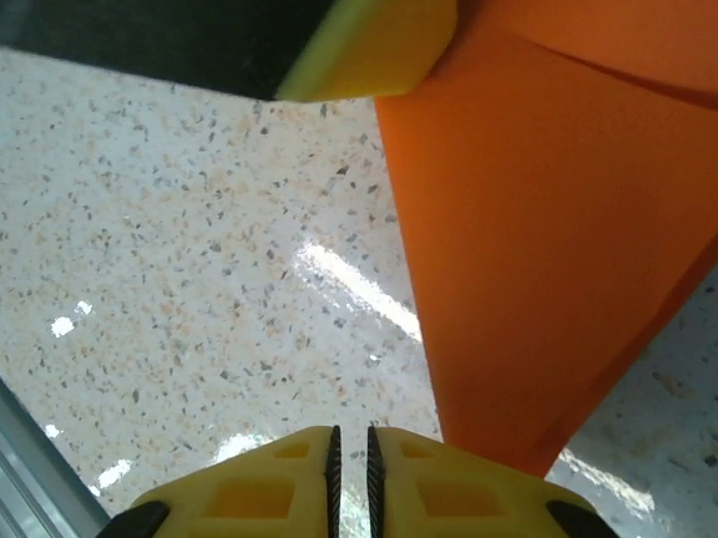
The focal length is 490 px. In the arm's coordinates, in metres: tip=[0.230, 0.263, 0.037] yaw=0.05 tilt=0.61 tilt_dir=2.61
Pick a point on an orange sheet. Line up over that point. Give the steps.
Orange sheet: pixel (567, 188)
Spot straight below the gripper: (413, 397)
Gap right in the picture ~ 0.033 m
Gap up in the picture ~ 0.049 m
Picture right, in the arm's axes = (cos(yaw), sin(yaw)) = (cos(0.05), sin(0.05)) = (0.999, 0.050)
Picture up, in the arm's axes = (-sin(yaw), cos(yaw)) = (-0.050, 0.999)
Move = gap right * picture right + gap up * picture up = 0.033 * (0.999, 0.050) + 0.049 * (-0.050, 0.999) = (0.031, 0.051) m
Target = tip + move = (0.230, 0.263) + (0.031, 0.051) = (0.261, 0.314) m
Distance to move = sqrt(0.031**2 + 0.051**2) = 0.060 m
Lined up already (within 0.02 m)? 0.060 >= 0.02, so no
